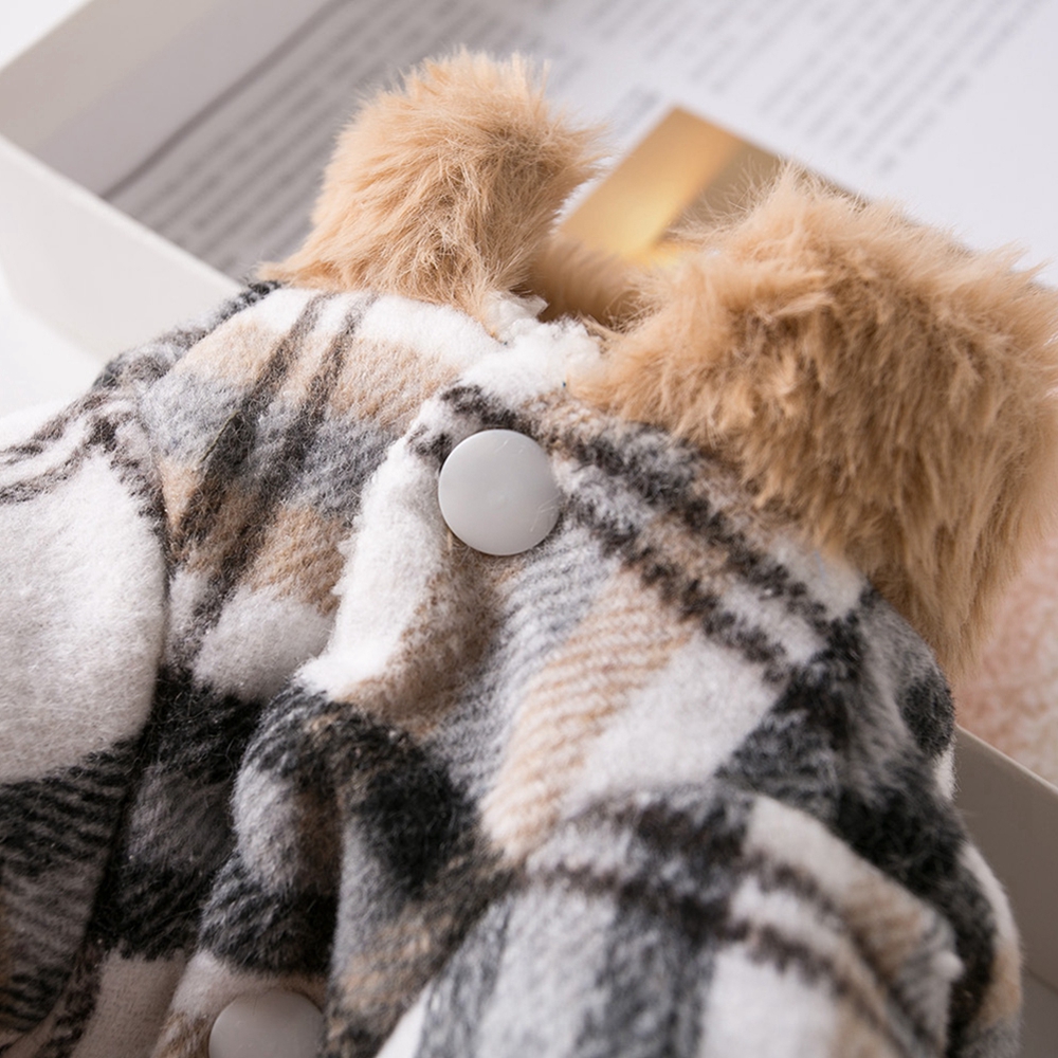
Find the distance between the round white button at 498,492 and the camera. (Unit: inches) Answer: 5.8
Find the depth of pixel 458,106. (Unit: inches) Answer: 6.8
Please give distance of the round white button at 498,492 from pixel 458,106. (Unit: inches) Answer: 2.0
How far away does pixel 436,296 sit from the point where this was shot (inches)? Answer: 6.5
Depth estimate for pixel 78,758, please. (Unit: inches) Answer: 6.0
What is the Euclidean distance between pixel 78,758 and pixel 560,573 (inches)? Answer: 2.0
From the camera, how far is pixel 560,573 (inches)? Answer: 5.8
